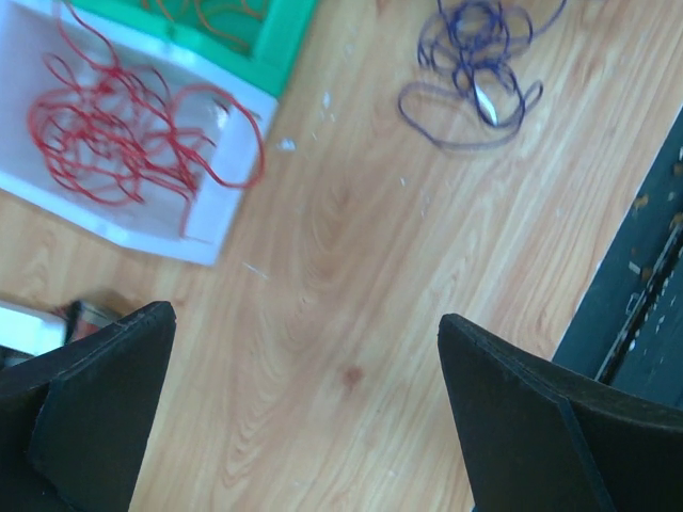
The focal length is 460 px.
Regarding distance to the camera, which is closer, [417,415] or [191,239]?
[191,239]

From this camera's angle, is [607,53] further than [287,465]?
No

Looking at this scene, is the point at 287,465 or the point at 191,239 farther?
the point at 287,465

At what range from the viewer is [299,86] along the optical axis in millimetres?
326

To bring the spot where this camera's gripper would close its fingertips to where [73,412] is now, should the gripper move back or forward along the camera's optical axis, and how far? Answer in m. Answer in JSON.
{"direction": "back", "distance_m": 0.065}

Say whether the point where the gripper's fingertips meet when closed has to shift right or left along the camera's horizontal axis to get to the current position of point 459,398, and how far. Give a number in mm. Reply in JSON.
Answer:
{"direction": "right", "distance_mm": 44}

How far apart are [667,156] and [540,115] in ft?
0.271

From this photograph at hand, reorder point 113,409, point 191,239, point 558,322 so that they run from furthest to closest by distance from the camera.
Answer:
point 558,322, point 191,239, point 113,409

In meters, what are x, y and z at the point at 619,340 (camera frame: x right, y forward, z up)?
(0.186, 0.321, -0.057)

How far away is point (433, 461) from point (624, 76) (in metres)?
0.284

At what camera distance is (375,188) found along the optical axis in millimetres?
324

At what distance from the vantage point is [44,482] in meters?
0.075

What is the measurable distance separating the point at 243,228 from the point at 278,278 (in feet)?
0.147

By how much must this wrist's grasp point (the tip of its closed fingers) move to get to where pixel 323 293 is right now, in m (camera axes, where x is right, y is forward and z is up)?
(-0.001, 0.183, -0.007)

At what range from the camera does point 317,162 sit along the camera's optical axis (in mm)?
328

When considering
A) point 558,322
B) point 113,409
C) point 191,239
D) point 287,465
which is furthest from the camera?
point 287,465

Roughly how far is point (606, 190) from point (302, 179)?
200mm

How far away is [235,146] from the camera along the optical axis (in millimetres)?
291

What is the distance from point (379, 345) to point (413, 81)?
0.183 m

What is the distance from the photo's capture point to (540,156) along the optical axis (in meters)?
0.311

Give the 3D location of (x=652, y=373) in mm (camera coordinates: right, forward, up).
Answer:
(201, 311, -77)

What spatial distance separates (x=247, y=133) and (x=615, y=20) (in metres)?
0.243

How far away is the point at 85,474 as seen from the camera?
0.293 ft

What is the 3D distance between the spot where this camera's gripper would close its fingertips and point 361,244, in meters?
0.183

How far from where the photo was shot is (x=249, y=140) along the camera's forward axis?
0.965 feet

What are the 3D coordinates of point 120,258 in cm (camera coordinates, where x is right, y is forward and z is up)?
(-17.4, 34.8, -0.2)

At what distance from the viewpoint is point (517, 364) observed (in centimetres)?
10.1
